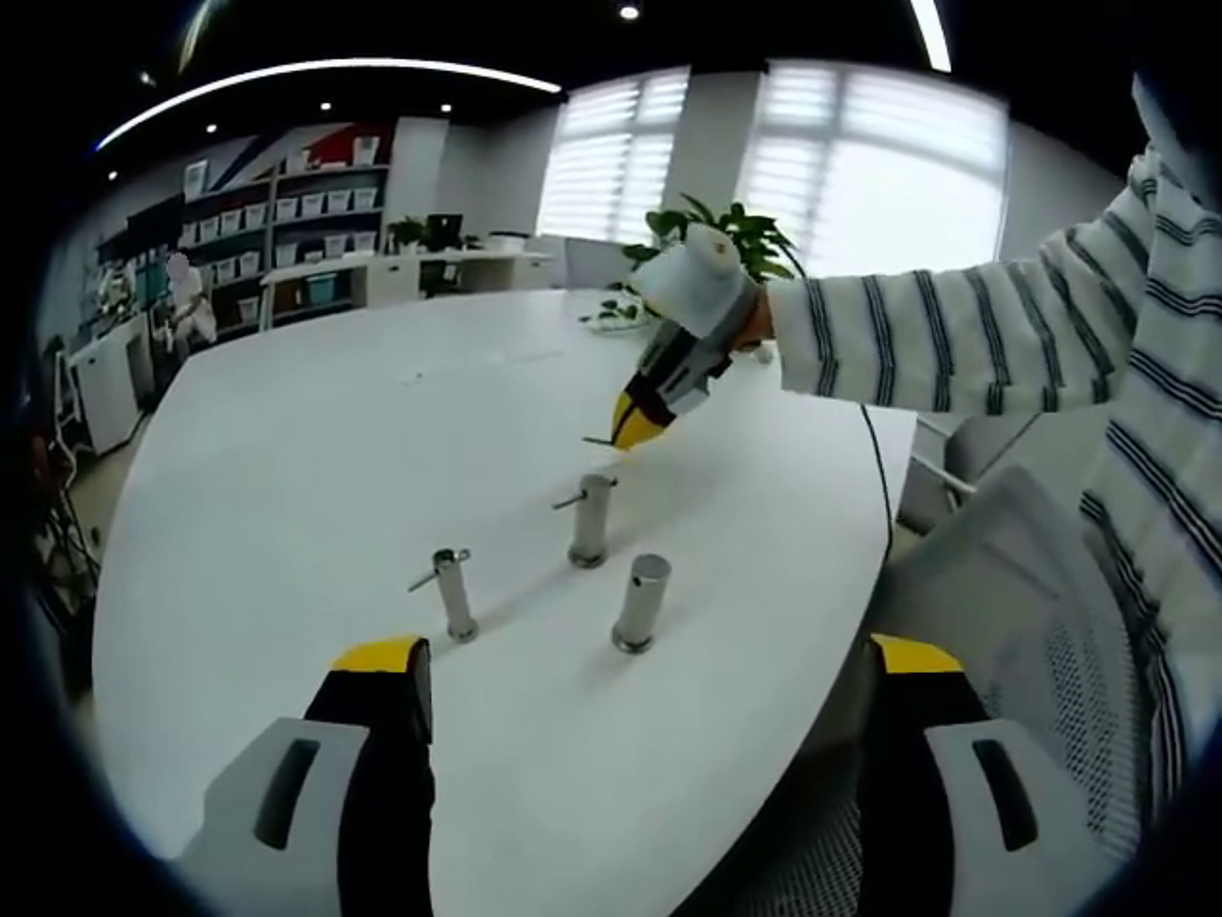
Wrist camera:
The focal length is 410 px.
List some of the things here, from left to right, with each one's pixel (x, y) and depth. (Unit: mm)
- white storage bin: [335, 245], 3185 mm
- white storage bin: [365, 241], 3434 mm
- silver metal cylinder: [461, 623], 198 mm
- silver metal cylinder: [589, 545], 269 mm
- white window blind: [610, 155], 2927 mm
- silver metal cylinder: [650, 574], 195 mm

